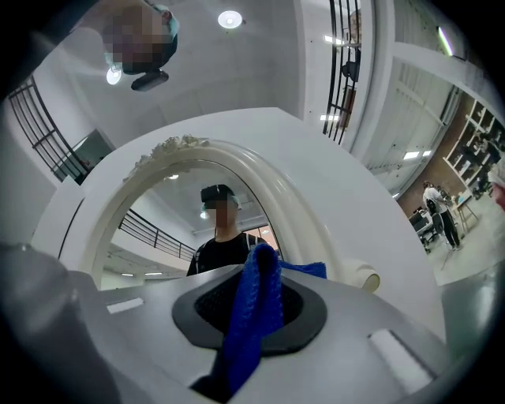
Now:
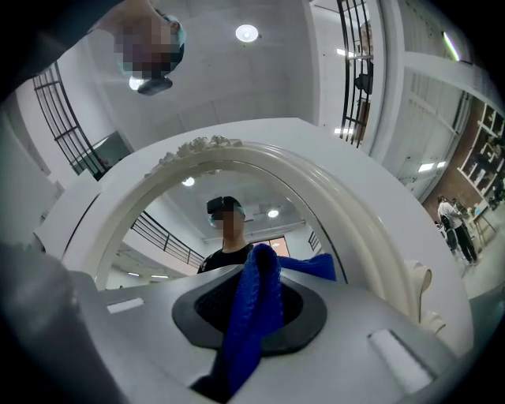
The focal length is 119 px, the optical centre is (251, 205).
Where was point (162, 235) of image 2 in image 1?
[151, 232]
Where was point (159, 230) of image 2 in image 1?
[148, 226]
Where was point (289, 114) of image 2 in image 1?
[274, 102]
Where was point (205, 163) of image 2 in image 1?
[177, 164]
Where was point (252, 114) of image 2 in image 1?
[235, 102]
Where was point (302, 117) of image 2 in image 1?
[285, 106]
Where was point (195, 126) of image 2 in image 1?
[176, 117]
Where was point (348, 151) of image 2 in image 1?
[316, 143]
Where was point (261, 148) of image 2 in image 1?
[223, 149]
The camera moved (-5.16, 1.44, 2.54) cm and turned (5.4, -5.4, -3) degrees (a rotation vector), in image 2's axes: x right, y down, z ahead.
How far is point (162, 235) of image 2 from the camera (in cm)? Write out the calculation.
In image 1: (151, 232)
Lens distortion: too large to triangulate
Depth by eye ≈ 378.0 cm
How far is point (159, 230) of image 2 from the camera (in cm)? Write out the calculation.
In image 1: (148, 226)
Lens distortion: too large to triangulate
Depth by eye ≈ 366.2 cm
